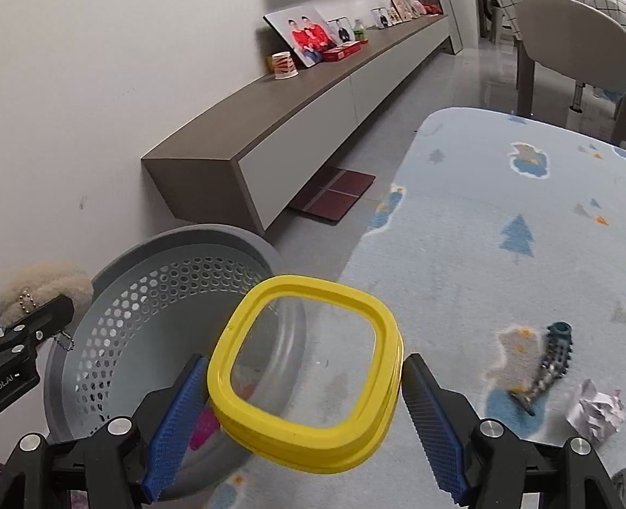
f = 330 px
- How far does the camera sit from pixel (133, 400)?
a. 33.6 centimetres b. 19.8 centimetres
- a
- Need to know the nearer one: pixel (360, 194) or the yellow-rimmed lid @ (304, 374).
a. pixel (360, 194) b. the yellow-rimmed lid @ (304, 374)
- b
- Give an estimate of the distance between the yellow-rimmed lid @ (304, 374) and the blanket-covered table @ (547, 250).
a. 14.9 centimetres b. 38.2 centimetres c. 23.8 centimetres
- c
- Depth-wise, the blanket-covered table @ (547, 250) or pixel (70, 272): which comes first?
a. the blanket-covered table @ (547, 250) b. pixel (70, 272)
- b
- Next, the distance between pixel (338, 380) and pixel (70, 272).
a. 18.9 centimetres b. 43.9 centimetres c. 28.9 centimetres d. 66.9 centimetres
- a
